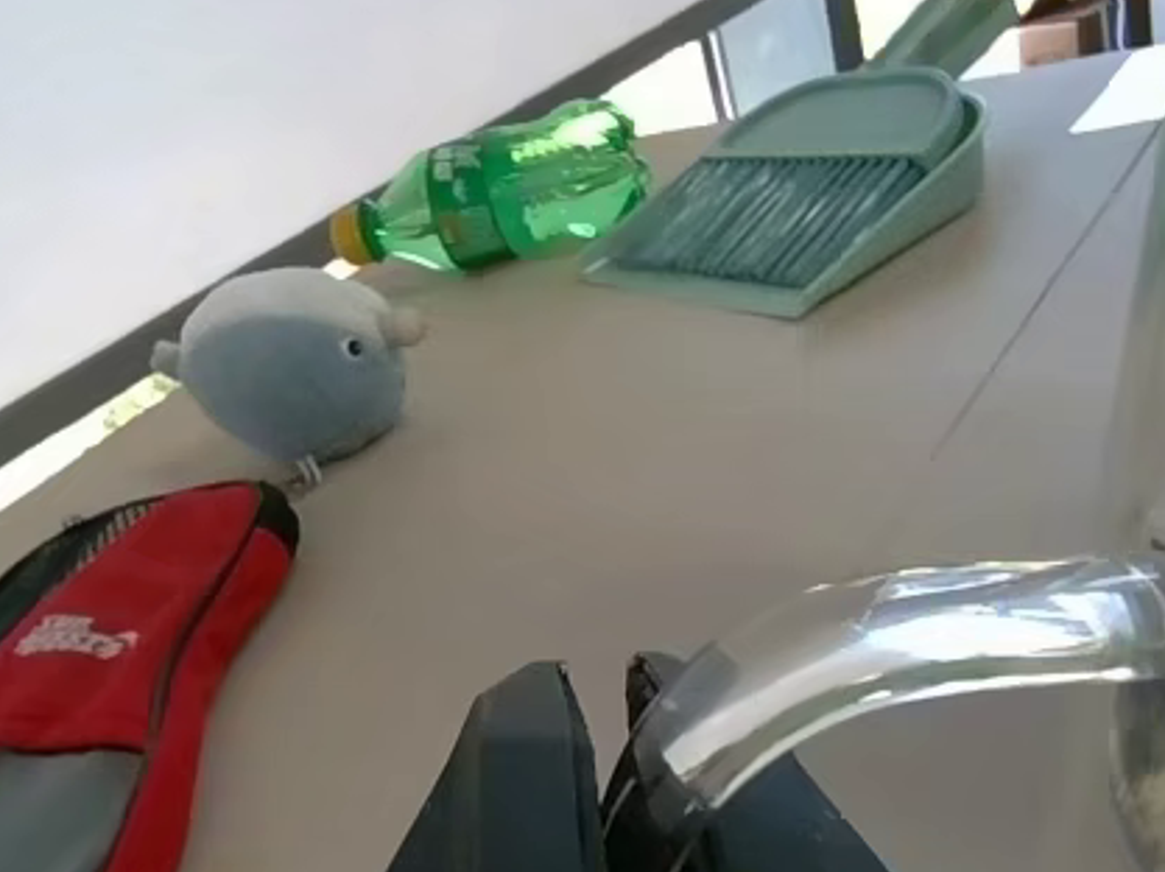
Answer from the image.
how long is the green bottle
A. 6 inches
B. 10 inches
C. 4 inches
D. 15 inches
A. 6 inches
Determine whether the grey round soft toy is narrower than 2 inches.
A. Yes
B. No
B. No
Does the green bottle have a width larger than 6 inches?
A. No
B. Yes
A. No
